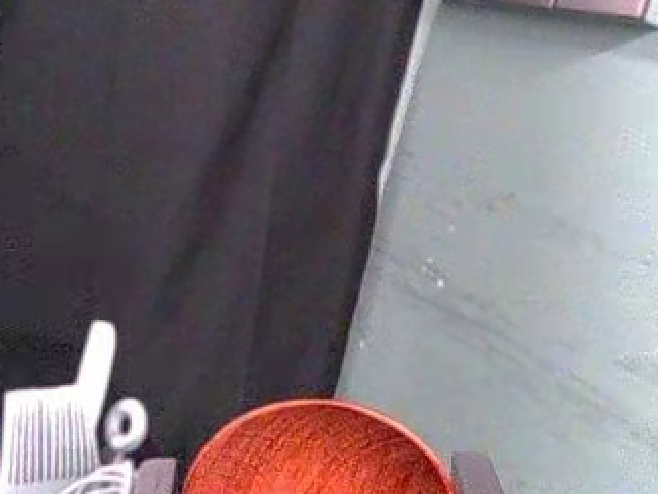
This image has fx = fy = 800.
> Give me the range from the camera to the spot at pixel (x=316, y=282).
about 94.3 cm
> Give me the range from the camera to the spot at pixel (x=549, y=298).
about 78.2 cm
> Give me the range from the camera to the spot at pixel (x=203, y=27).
about 82.6 cm
